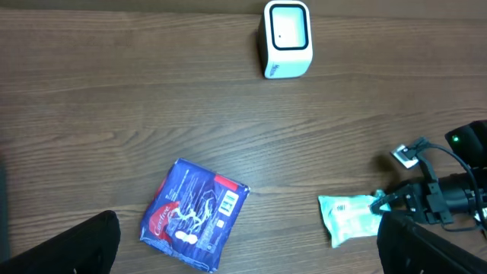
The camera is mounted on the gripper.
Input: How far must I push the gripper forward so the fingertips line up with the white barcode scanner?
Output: 41 centimeters
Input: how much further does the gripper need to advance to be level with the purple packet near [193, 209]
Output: 19 centimeters
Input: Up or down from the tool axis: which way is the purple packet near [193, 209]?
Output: down
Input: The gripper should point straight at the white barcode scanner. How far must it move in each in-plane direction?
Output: right: 7 centimeters, then up: 3 centimeters
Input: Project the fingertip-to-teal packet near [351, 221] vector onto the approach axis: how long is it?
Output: 25 centimeters
